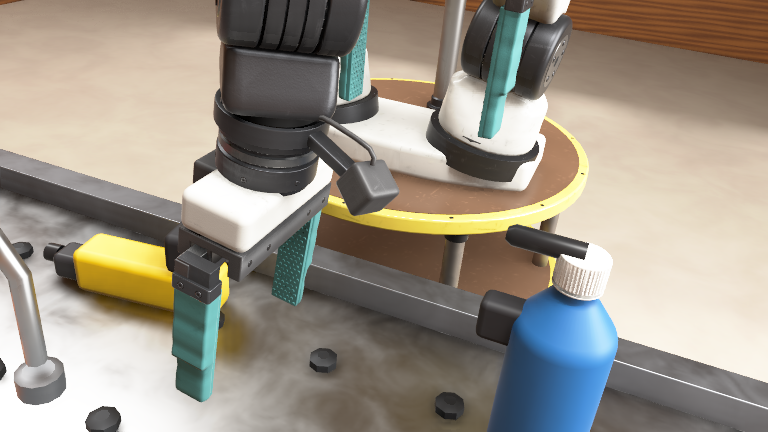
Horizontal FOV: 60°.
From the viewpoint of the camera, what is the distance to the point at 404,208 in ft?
2.979

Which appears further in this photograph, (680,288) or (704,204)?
(704,204)

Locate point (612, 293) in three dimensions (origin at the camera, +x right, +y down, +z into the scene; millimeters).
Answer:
(805, 273, 2365)

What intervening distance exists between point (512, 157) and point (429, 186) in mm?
125

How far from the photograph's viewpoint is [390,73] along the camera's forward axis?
14.120 feet

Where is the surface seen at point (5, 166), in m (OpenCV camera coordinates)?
(-0.495, -0.065, 0.878)

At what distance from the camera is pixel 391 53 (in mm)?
4695

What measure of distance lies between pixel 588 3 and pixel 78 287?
5665 millimetres

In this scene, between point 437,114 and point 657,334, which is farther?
point 657,334

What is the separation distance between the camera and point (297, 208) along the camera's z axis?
1.442 feet

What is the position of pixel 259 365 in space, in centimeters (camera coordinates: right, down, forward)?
(-12.0, 14.5, 64.9)

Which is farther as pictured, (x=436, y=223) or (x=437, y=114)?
(x=437, y=114)

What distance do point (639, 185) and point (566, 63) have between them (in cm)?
195.5

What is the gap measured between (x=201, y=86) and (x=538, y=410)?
3.616 meters

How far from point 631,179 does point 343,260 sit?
9.047ft

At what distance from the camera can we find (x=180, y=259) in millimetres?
395

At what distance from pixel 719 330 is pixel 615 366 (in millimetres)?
1830

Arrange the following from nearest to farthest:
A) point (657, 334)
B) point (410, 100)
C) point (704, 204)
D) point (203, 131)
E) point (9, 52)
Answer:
point (410, 100)
point (657, 334)
point (704, 204)
point (203, 131)
point (9, 52)

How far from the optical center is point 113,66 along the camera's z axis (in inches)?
155.97

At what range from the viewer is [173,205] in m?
0.829

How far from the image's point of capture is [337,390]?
24.78 inches

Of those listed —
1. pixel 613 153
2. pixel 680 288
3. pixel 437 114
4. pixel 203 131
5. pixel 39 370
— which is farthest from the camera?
pixel 613 153

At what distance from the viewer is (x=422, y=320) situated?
0.717 meters
